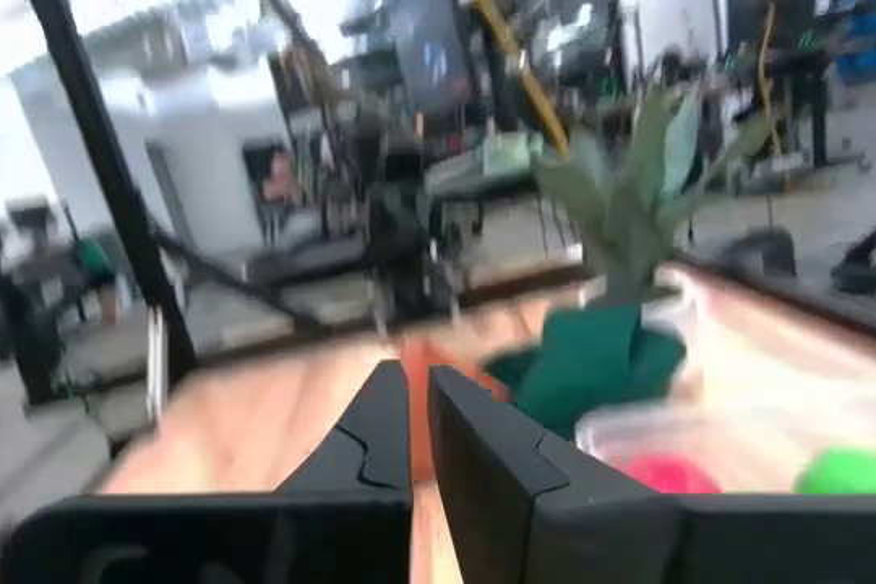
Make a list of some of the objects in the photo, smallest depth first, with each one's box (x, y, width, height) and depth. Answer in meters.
1. pink ball: [621, 454, 101, 41]; 0.281 m
2. dark green cloth: [485, 307, 200, 133]; 0.401 m
3. green potted plant: [487, 88, 284, 350]; 0.411 m
4. computer monitor: [391, 0, 88, 115]; 1.121 m
5. computer monitor: [6, 198, 49, 34]; 4.465 m

